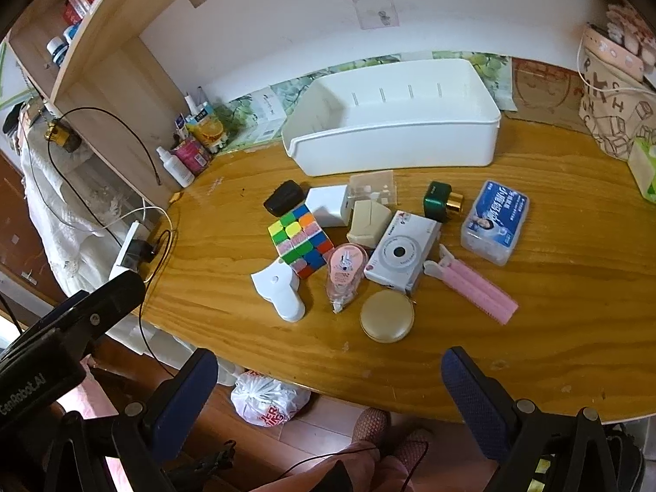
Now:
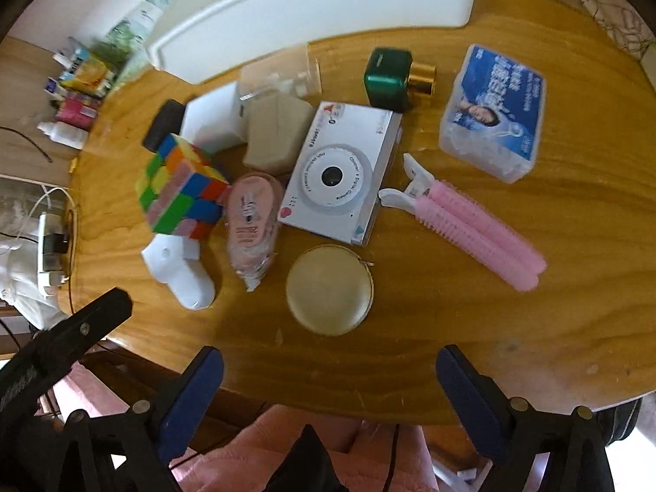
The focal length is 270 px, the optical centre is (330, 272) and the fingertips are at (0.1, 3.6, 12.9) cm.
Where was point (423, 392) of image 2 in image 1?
[437, 390]
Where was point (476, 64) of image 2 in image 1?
[486, 193]
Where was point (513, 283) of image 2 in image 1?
[497, 318]
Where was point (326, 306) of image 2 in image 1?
[384, 323]
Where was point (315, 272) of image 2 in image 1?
[381, 303]
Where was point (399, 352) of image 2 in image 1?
[424, 360]
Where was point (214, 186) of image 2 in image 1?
[327, 244]
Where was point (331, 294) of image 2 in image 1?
[389, 316]
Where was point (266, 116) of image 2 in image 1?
[363, 212]
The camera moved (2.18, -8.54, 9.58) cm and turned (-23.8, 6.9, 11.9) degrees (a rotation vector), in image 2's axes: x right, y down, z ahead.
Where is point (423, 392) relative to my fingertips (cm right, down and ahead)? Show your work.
In image 1: (437, 390)
Lens distortion: large, but it has little effect on this depth
With the camera's turn undone = (437, 390) rotated by (23.8, -6.9, -11.9) degrees = (403, 251)
Shift in y = 251 − 392 = -141 px
Pixels from centre = 251 − 272 = -21 px
Depth = (focal length × move down − pixels from centre × move ahead) / shift = (270 × (-8.54) − (-21) × 9.58) / (-141) = (-2305.8 − (-201.18)) / (-141) = -2104.62 / (-141) = 14.9 cm
Right of the camera ≈ 5.8 cm
Down from the camera ≈ 7.5 cm
From the fingertips = (right, down, depth) − fingertips = (5.8, 7.5, 14.9) − (0.1, 3.6, 12.9) = (5.7, 3.9, 2.0) cm
Would closing now pinch that exact spot? no
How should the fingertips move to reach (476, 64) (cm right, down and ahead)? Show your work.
In image 1: (486, 193)
Lens distortion: too large to triangulate
Estimated depth ≈ 11.3 cm
Right of the camera ≈ 9.3 cm
Down from the camera ≈ -13.2 cm
From the fingertips = (right, down, depth) − fingertips = (9.3, -13.2, 11.3) − (0.1, 3.6, 12.9) = (9.2, -16.8, -1.6) cm
Would closing now pinch that exact spot? no
